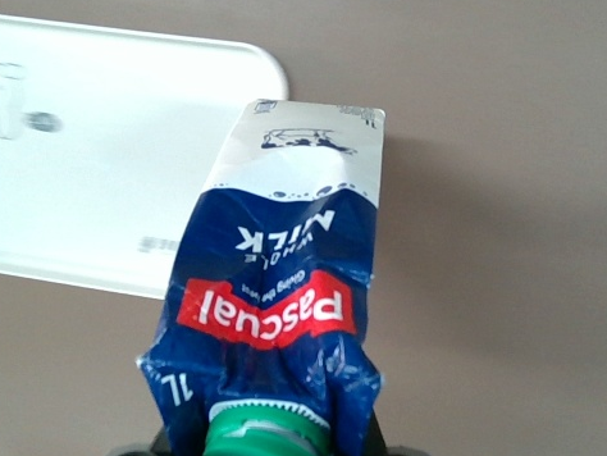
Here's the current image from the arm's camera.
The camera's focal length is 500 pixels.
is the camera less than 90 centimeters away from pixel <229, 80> yes
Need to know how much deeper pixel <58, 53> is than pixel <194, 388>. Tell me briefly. Subtracting the depth of pixel <194, 388> from that of pixel <58, 53> gives 28.1 centimeters.
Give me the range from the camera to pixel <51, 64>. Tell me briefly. Pixel <51, 64> lies at roughly 40.0 centimeters from the camera.
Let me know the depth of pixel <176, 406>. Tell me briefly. Seen from the camera, pixel <176, 406> lies at a depth of 11.6 centimeters.
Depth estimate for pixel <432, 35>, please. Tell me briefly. Pixel <432, 35> has a depth from the camera of 35.8 centimeters.
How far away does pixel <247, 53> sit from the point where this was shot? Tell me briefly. From where the picture was taken, pixel <247, 53> is about 37.6 centimeters away.
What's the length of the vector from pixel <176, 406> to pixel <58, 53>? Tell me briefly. Straight-line distance, pixel <176, 406> to pixel <58, 53>: 37.1 centimeters.
